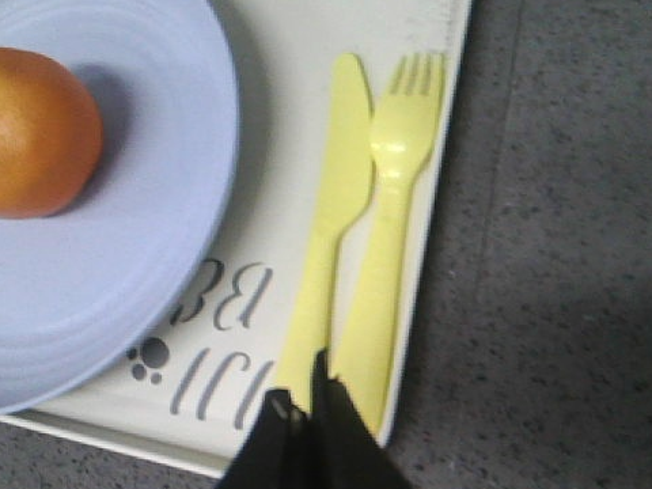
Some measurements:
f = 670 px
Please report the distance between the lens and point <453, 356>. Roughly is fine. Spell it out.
twenty-five centimetres
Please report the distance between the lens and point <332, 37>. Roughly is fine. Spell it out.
twenty-nine centimetres
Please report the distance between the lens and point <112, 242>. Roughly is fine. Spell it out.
thirty centimetres
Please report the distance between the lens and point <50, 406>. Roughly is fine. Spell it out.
twenty-eight centimetres
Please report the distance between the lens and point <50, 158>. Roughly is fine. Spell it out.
twenty-six centimetres
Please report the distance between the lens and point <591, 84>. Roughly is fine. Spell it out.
twenty-six centimetres
